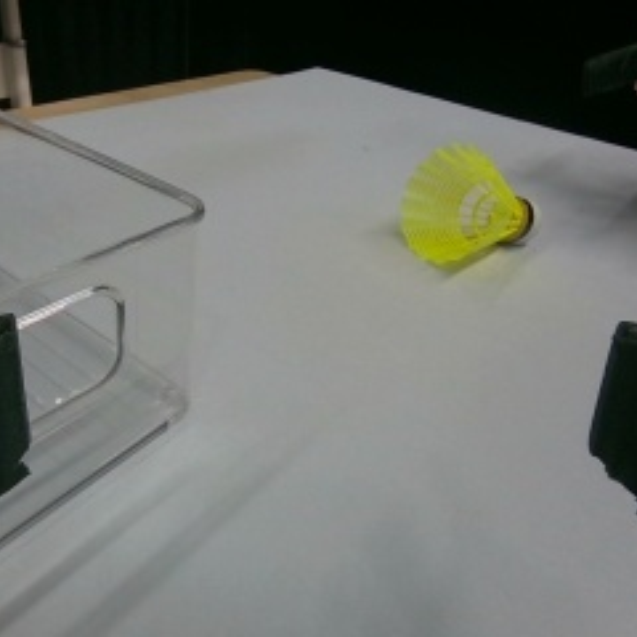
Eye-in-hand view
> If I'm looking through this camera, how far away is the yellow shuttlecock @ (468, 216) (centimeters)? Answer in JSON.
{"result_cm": 32.5}
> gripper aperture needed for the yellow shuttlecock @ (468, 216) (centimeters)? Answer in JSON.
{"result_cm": 6.2}
